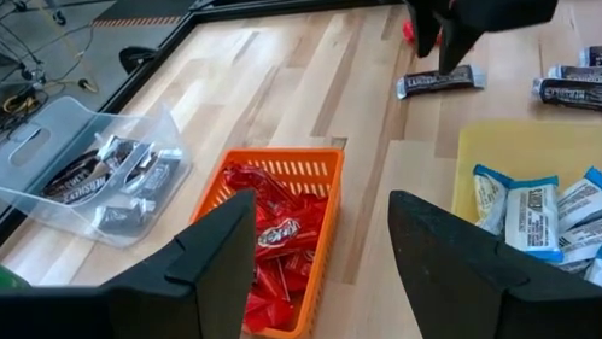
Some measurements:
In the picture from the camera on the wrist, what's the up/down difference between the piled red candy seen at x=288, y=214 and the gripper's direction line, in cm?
Down by 10.9 cm

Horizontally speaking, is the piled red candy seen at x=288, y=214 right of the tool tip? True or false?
False

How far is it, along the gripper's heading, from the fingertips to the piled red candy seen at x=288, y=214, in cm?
17.9 cm

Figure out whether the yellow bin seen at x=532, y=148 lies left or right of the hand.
Right

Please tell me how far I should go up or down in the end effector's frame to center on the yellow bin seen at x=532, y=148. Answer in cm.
Down by 5.1 cm

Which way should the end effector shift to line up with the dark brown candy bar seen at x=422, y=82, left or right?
Right

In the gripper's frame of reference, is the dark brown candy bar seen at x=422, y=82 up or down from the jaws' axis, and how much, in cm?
Down by 3.2 cm

